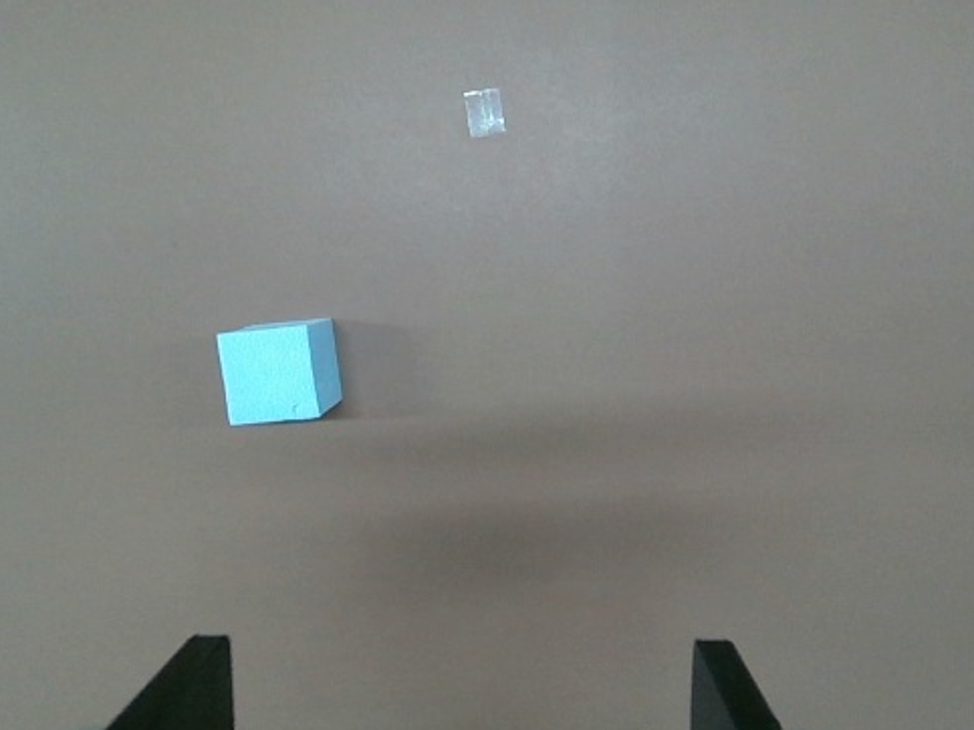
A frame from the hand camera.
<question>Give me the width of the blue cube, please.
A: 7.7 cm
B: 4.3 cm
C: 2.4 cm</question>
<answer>A</answer>
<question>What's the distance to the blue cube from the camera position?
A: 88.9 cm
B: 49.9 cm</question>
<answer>B</answer>
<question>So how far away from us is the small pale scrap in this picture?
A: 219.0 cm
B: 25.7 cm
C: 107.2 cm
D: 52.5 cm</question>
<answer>D</answer>
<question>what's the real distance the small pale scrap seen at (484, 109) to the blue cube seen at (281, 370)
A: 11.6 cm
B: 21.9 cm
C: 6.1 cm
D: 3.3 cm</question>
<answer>B</answer>
